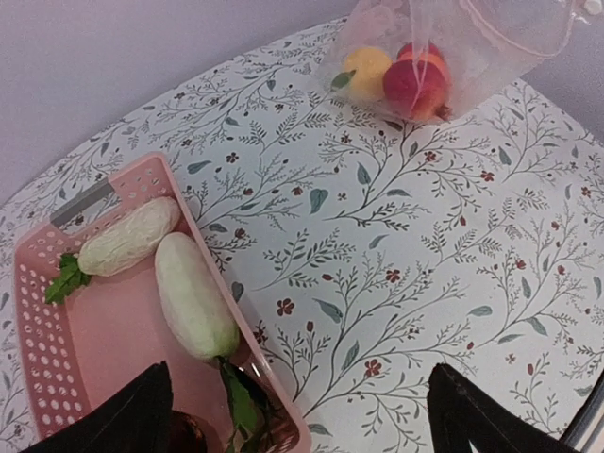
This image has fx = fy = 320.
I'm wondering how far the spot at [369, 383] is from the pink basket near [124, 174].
29.7 cm.
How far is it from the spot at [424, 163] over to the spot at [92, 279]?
41.0 cm.
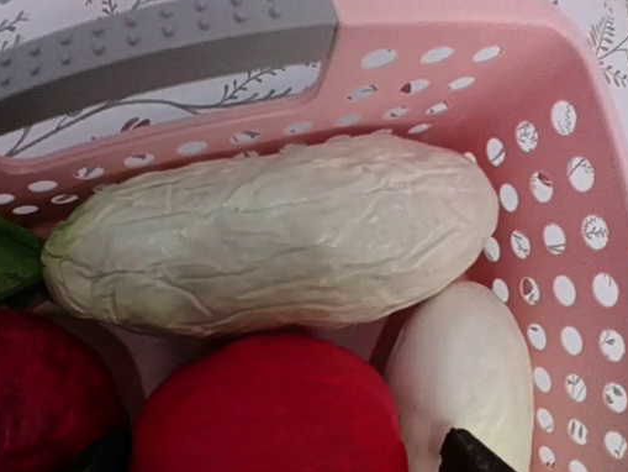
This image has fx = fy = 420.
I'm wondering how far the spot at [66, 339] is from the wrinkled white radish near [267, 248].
5.9 cm.
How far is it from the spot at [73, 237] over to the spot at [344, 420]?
7.7 cm.
